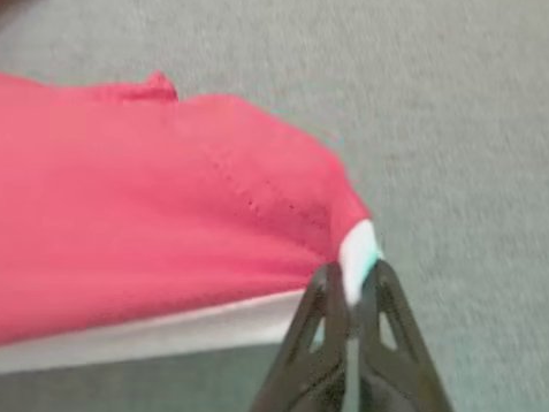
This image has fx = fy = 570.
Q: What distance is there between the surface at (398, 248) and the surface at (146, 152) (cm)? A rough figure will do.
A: 9 cm
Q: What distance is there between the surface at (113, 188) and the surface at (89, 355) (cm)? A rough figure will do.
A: 5 cm
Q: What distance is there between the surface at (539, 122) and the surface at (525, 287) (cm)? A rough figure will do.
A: 8 cm
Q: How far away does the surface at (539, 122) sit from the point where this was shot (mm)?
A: 221 mm
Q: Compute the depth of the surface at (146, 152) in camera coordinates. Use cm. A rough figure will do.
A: 18 cm
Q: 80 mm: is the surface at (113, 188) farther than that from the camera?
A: yes
